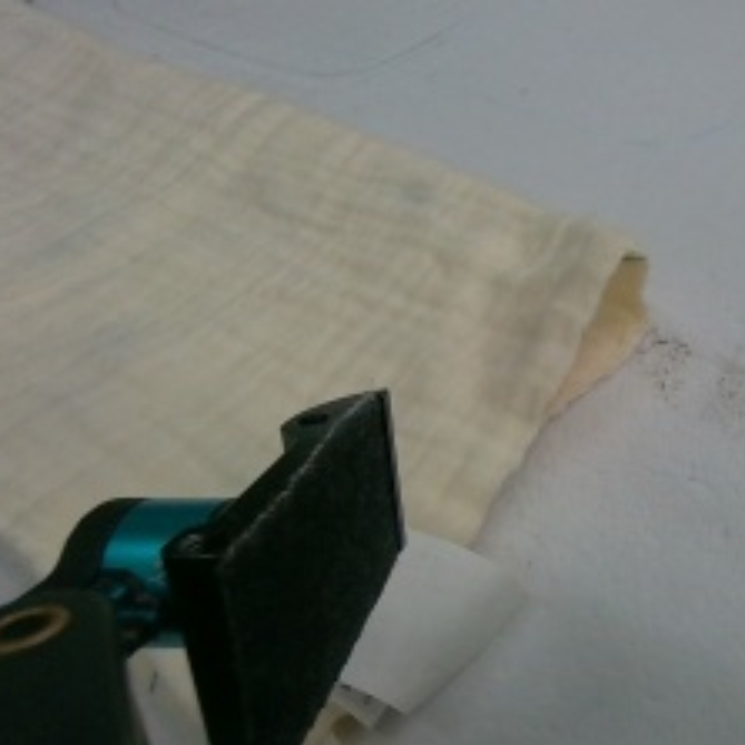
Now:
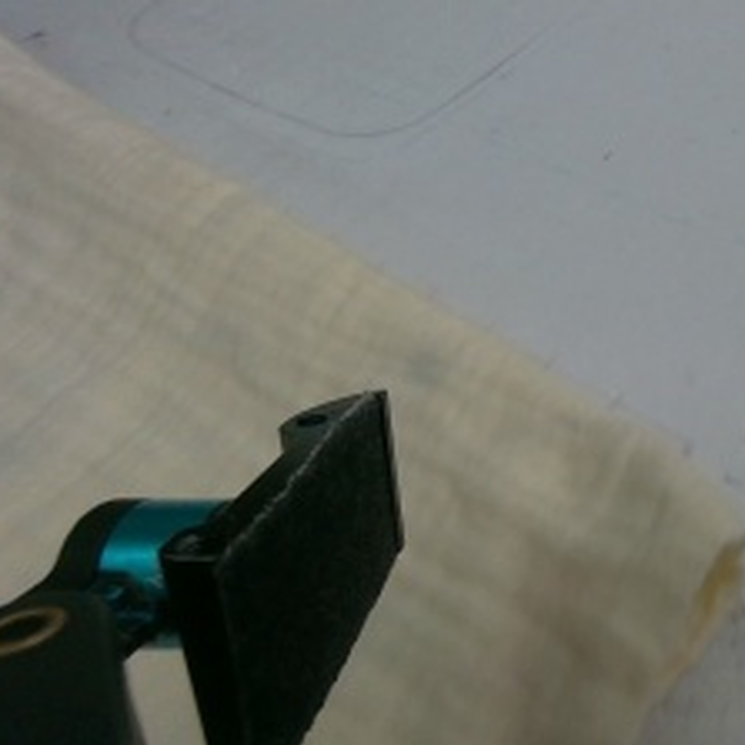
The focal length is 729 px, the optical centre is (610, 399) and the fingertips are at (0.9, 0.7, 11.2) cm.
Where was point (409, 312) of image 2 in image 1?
[401, 157]
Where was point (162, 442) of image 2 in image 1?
[194, 243]
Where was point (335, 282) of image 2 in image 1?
[343, 144]
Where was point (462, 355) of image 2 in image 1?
[443, 180]
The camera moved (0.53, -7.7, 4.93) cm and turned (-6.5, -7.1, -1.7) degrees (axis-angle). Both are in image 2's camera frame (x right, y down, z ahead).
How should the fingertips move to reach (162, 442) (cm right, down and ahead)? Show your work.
In image 1: (194, 243)
Lens distortion: small
With the camera's turn undone = (194, 243) rotated by (6.5, 7.1, 1.7) degrees = (302, 155)
Shift in y = 155 - 442 = -287 px
Pixels from centre = 155 - 399 = -244 px
Depth = (focal length * move down - pixels from centre * move ahead) / shift = (729 * (-7.7) - (-244) * 4.93) / (-287) = (-5613.3 - (-1202.92)) / (-287) = -4410.38 / (-287) = 15.4 cm
Right of the camera = (x - centre x) * depth / focal length = (162 - 610) * 15.4 / 729 = -9.5 cm
Down from the camera = (y - centre y) * depth / focal length = (442 - 399) * 15.4 / 729 = 0.9 cm
From the fingertips = (right, down, depth) - fingertips = (-9.5, 0.9, 15.4) - (0.9, 0.7, 11.2) = (-10.4, 0.2, 4.2) cm
Would closing now pinch that exact spot? no
